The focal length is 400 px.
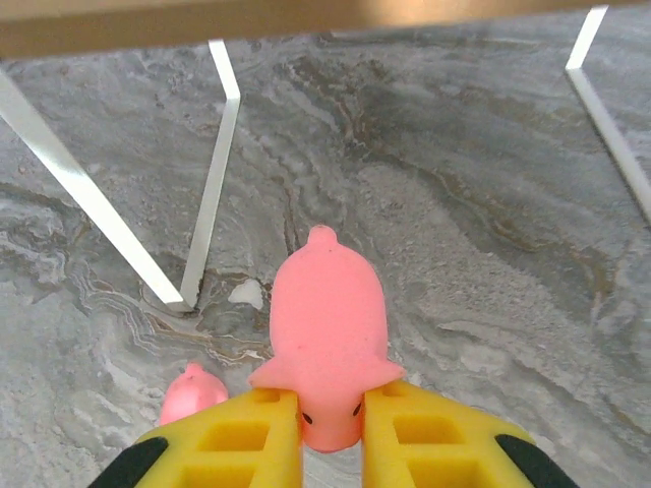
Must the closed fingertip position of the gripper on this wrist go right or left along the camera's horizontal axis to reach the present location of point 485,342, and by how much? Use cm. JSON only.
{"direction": "right", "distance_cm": 8.1}

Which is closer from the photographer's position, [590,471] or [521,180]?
[590,471]

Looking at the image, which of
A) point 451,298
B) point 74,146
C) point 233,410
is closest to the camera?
point 233,410

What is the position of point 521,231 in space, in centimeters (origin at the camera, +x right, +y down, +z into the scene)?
(11.9, -0.8, 24.2)

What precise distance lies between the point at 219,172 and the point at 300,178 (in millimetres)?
61

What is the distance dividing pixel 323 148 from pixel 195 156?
0.10 metres

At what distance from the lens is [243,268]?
0.801 feet

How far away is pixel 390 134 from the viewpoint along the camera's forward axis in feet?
0.99

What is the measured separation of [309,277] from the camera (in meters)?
0.10

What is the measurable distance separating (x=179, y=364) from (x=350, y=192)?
150mm

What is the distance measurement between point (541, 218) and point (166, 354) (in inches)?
9.32

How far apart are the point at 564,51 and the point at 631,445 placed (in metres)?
0.32

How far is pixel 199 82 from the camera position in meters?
0.36

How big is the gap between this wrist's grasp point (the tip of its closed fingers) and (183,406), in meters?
0.11

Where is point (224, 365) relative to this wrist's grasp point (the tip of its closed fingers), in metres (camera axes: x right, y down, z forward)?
(-0.056, 0.029, 0.117)

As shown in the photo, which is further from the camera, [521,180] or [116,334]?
[521,180]

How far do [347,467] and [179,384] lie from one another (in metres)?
0.09

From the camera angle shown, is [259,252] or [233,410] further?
[259,252]

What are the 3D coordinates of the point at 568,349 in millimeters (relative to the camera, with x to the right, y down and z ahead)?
(122, 53, 200)

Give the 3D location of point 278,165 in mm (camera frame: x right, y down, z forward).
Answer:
(-36, -58, 293)

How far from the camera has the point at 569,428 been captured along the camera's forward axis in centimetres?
17.9

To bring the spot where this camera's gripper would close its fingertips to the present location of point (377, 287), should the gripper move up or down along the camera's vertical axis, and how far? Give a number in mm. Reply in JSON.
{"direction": "up", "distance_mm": 25}

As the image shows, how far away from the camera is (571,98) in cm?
30.7

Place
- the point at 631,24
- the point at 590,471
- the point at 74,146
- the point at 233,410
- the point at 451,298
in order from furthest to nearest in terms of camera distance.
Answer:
1. the point at 631,24
2. the point at 74,146
3. the point at 451,298
4. the point at 590,471
5. the point at 233,410

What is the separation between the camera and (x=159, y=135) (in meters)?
0.32

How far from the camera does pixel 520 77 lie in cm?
32.7

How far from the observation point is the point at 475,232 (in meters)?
0.24
